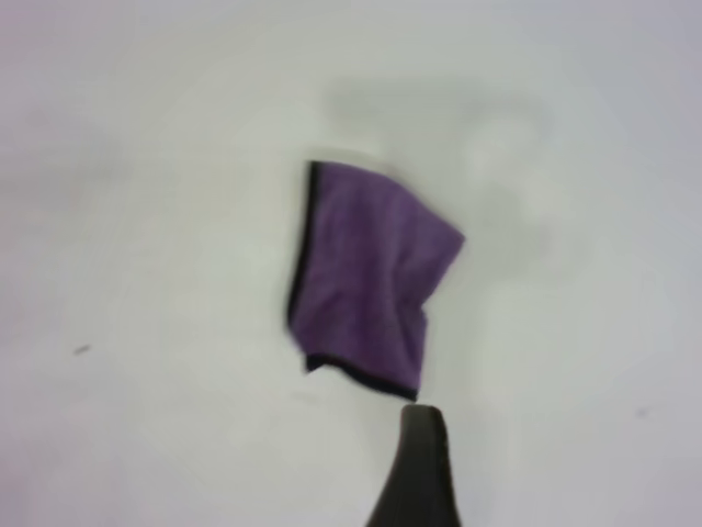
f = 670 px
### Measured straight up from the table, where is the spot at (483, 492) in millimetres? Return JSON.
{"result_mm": 0}

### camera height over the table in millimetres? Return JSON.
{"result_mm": 410}

